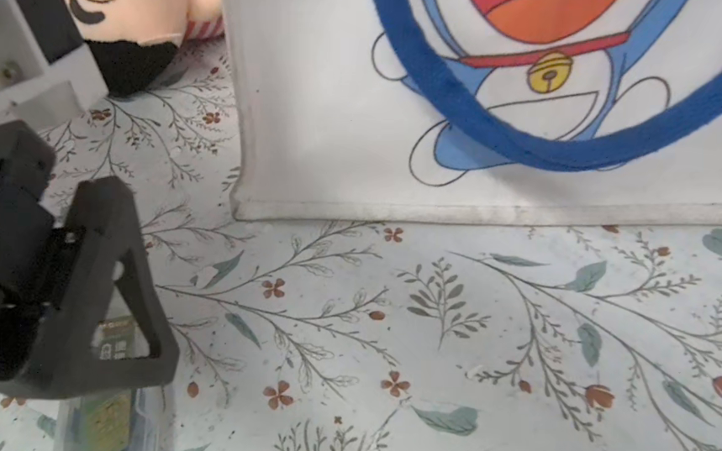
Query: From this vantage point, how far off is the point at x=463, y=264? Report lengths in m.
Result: 0.316
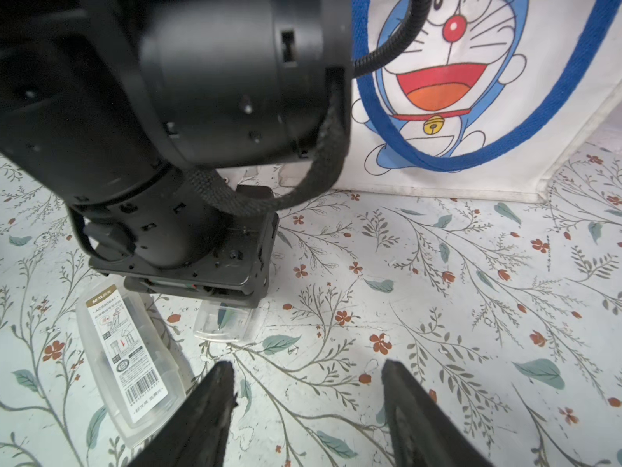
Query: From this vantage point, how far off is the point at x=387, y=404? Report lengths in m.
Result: 0.090
